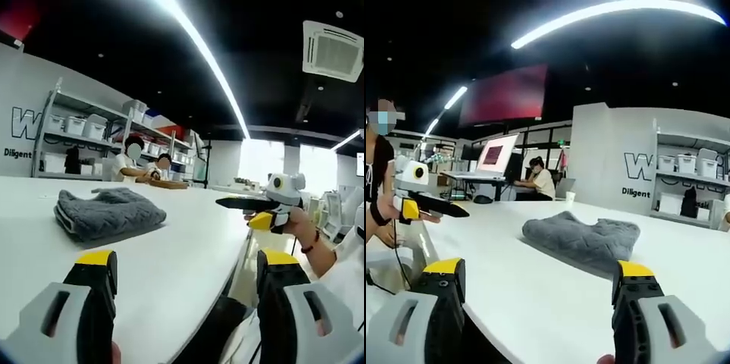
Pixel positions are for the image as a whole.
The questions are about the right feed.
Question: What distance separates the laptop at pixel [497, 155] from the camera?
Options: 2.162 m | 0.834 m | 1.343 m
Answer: 0.834 m

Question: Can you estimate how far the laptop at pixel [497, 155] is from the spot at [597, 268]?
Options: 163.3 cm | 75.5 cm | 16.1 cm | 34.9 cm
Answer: 75.5 cm

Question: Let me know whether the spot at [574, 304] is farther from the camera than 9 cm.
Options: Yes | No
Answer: Yes

